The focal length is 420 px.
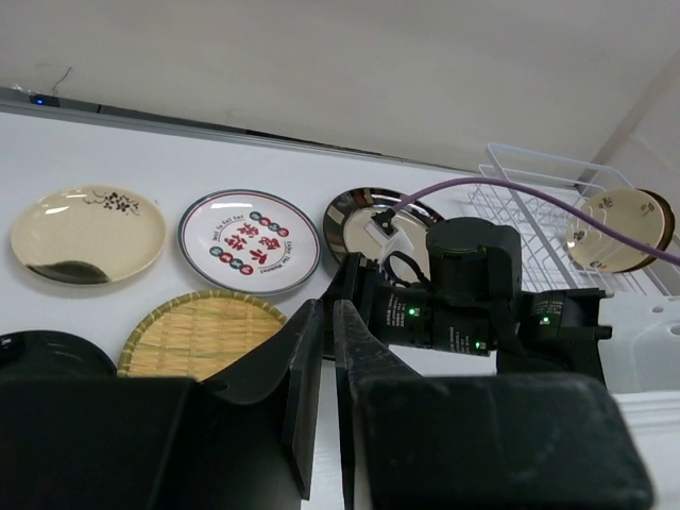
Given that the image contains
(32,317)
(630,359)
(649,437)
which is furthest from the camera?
(649,437)

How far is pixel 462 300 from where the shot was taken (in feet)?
1.078

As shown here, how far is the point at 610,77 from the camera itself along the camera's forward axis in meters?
0.777

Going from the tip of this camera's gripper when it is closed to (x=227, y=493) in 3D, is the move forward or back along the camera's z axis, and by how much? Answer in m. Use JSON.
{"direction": "back", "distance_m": 0.099}

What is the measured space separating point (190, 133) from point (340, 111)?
0.251 m

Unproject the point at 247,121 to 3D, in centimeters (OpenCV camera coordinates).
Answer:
(-16.1, -23.4, 69.5)

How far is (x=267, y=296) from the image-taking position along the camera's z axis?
0.483 metres

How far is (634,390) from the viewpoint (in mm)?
281

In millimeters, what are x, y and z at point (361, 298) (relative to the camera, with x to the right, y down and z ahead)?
(17, 34, 380)

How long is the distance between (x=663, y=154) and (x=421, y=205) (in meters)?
0.548

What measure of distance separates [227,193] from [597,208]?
63.3 centimetres

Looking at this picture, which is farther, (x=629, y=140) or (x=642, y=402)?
(x=629, y=140)

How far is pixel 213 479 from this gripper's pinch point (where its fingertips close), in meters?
0.105

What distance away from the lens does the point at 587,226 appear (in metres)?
0.741

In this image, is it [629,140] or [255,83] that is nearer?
[255,83]

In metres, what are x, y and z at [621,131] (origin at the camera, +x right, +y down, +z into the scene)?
(0.599, -0.280, 0.886)

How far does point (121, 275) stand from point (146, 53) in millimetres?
342

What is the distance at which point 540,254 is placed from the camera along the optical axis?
0.725 m

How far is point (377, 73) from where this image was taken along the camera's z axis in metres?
0.679

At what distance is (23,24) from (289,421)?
2.259ft

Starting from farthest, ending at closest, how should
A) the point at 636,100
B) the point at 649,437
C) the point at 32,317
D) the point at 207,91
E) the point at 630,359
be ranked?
the point at 636,100 > the point at 207,91 > the point at 649,437 > the point at 32,317 > the point at 630,359

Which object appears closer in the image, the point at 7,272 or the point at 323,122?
the point at 7,272

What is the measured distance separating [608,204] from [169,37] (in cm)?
75.2

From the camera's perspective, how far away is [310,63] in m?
0.644

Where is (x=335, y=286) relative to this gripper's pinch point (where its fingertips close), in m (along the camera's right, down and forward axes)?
(-0.002, 0.008, 0.248)

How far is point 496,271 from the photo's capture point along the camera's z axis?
0.308 meters

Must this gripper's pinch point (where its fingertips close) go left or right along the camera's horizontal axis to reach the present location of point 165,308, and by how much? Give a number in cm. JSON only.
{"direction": "left", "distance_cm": 17.3}
